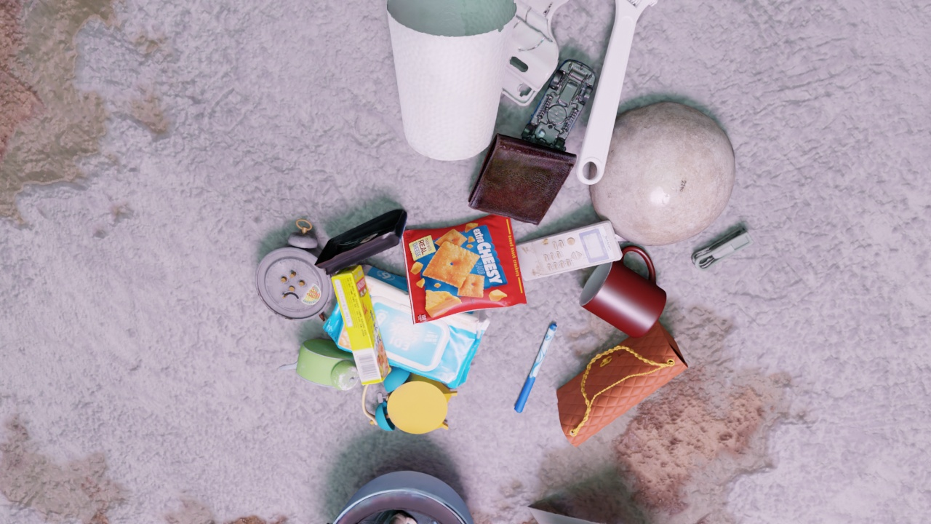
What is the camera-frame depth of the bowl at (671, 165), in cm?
78.9
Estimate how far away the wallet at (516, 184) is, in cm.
80.9
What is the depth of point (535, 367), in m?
0.92
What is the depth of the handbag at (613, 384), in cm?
86.5
